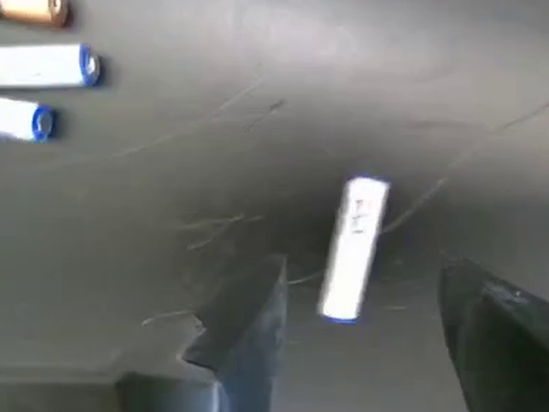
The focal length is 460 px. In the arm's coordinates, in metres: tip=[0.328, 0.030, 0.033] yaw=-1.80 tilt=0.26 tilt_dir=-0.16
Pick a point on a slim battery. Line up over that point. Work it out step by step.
Slim battery: at (361, 213)
Where the gripper would land: (354, 254)
Error right in the picture ≈ 0.001 m
Error up in the picture ≈ 0.012 m
Picture right, in the arm's axes = (cos(yaw), sin(yaw)) = (cos(-1.80), sin(-1.80)) = (-0.227, -0.974)
Picture up, in the arm's axes = (-sin(yaw), cos(yaw)) = (0.974, -0.227)
Move = error right · picture right + error up · picture up = 0.001 · (-0.227, -0.974) + 0.012 · (0.974, -0.227) = (0.011, -0.004) m
New position = tip + move = (0.328, 0.030) + (0.011, -0.004) = (0.339, 0.026) m
Length of the move = √(0.011² + (-0.004)²) = 0.012 m
Lined up already (within 0.02 m)? 0.012 < 0.02, so yes
